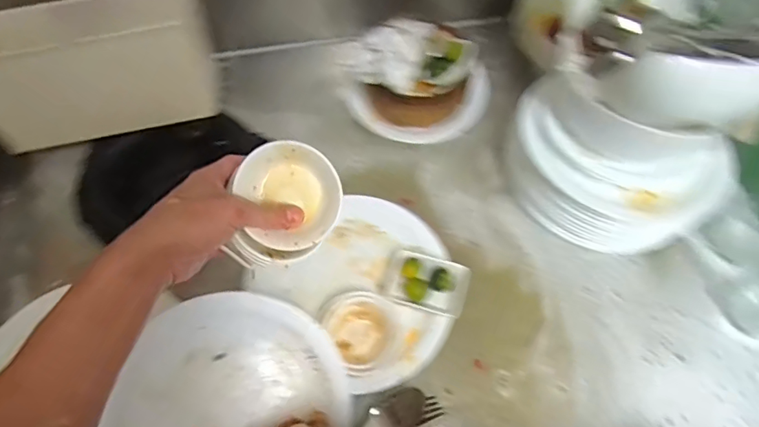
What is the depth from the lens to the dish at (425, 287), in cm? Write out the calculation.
Opposite edges: (385, 271), (466, 294)
True size across the line of sight ~ 9.4 cm
Size in the image = sqrt((466 - 385)**2 + (294 - 271)**2) = 84 px
Focal length ~ 500 px
Distance = focal length * true size / size in the image = 500 * 9.4 / 84 = 56.0 cm
